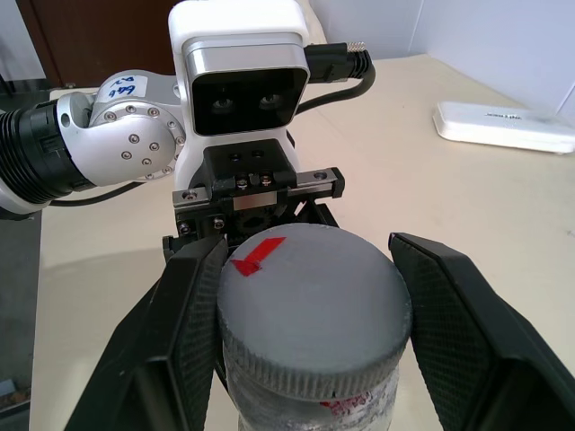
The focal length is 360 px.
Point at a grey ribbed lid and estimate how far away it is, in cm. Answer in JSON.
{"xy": [305, 297], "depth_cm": 8.4}
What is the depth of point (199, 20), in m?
0.109
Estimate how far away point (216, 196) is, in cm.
14.2
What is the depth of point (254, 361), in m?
0.074
